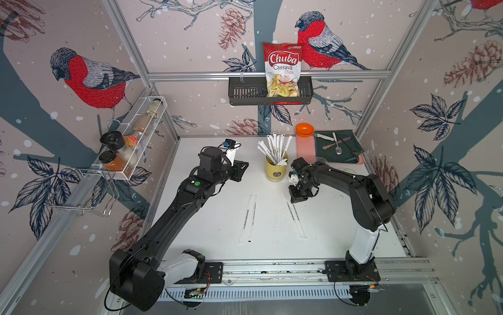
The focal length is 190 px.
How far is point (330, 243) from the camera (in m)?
0.830
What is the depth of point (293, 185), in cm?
86.4
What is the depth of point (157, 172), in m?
1.113
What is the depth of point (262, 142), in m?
0.894
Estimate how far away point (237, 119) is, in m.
1.196
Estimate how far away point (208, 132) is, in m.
1.261
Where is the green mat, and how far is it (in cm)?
(346, 147), 115.4 cm
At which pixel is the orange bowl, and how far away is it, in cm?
(303, 130), 119.4 cm
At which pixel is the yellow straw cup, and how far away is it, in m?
(274, 173), 0.938 m
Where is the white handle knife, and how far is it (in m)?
(318, 135), 1.212 m
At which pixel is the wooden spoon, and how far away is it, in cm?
(324, 148), 115.0 cm
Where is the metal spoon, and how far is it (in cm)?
(338, 150), 114.6 cm
